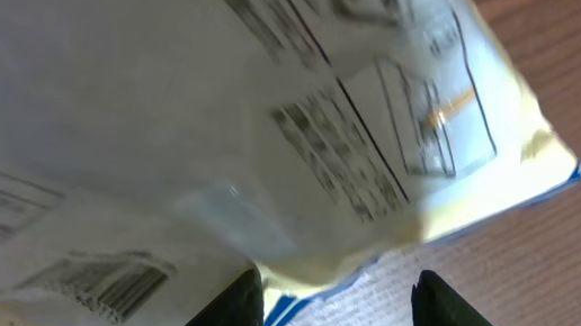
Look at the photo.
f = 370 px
> Are my finger tips less than 12cm off from the white printed packet? Yes or no?
yes
